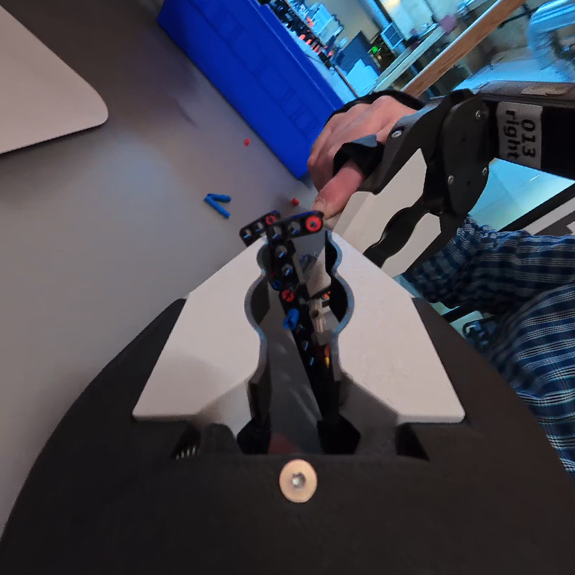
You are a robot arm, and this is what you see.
Query: From the camera, how far is the spot at pixel (3,196)?
(a) 52 mm
(b) 141 mm
(c) 86 mm
(d) 233 mm
Result: b
Query: From the camera, how far is the blue bin at (251,54)?
(a) 54 mm
(b) 101 mm
(c) 192 mm
(d) 363 mm
Result: d
Query: From the camera, how far is the spot at pixel (204,421)?
(a) 17 mm
(b) 8 mm
(c) 66 mm
(d) 33 mm
Result: c
Query: From the camera, how far is the checked sleeve at (567,338)?
(a) 283 mm
(b) 164 mm
Result: a
Query: From the camera, how far is the spot at pixel (402,194)?
(a) 297 mm
(b) 166 mm
Result: b
Query: From the camera, how far is the spot at pixel (182,278)?
(a) 397 mm
(b) 191 mm
Result: b
Query: What's the straight distance from the blue bin at (251,54) over to the checked sleeve at (567,338)?
(a) 952 mm
(b) 466 mm
Result: b
Query: Where along the depth axis is the spot at pixel (96,305), counting from the camera?
(a) 211 mm
(b) 147 mm
Result: b
